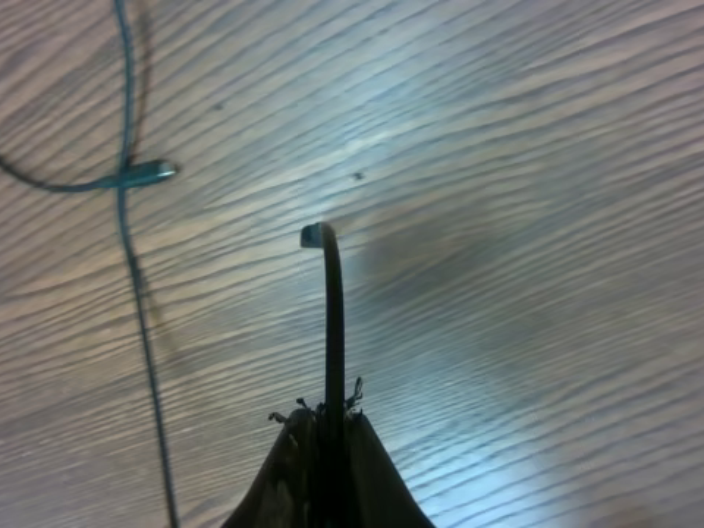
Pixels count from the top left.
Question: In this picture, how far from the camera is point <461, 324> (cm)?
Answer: 25.8

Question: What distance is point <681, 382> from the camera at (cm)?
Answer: 25.2

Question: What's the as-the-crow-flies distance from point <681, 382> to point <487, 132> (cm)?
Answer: 16.6

